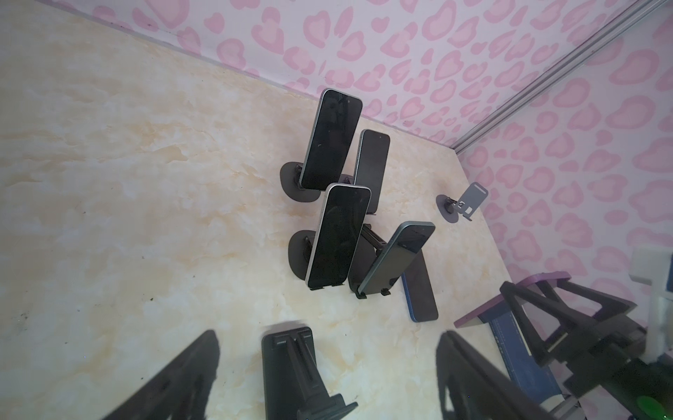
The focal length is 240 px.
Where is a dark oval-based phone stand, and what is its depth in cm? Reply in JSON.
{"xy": [305, 196], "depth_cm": 43.8}
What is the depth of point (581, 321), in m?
0.21
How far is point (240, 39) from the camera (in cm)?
47.4
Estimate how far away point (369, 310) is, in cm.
40.4
